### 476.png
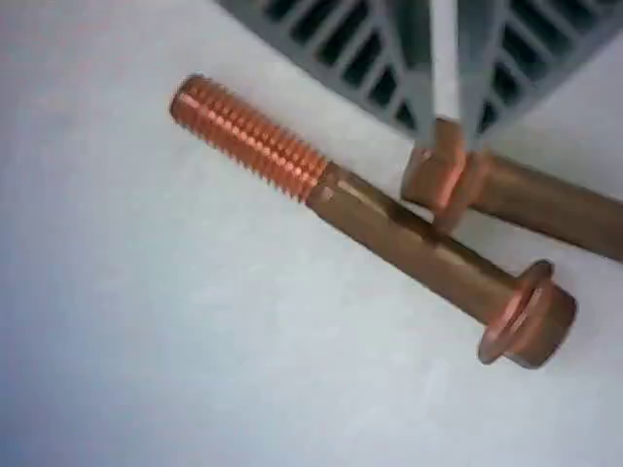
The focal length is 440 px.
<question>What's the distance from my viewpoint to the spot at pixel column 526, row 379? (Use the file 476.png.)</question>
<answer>About 160 mm.</answer>
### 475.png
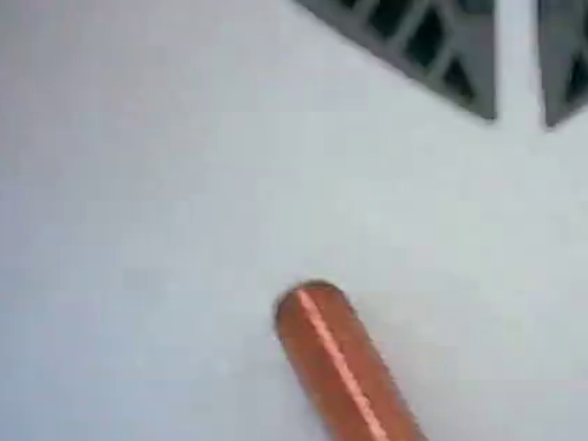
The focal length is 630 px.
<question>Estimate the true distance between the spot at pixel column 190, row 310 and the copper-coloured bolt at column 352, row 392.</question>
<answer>About 59 mm.</answer>
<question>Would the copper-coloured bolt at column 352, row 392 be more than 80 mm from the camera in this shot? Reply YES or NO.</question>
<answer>YES.</answer>
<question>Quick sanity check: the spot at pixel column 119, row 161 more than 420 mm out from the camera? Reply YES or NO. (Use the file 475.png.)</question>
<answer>NO.</answer>
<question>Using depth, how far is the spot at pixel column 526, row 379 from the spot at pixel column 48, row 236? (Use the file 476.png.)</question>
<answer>About 192 mm.</answer>
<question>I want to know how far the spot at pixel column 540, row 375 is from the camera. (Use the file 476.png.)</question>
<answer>About 161 mm.</answer>
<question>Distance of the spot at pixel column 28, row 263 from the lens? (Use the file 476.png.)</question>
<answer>About 173 mm.</answer>
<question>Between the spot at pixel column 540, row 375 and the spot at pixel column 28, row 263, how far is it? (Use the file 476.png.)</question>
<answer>About 199 mm.</answer>
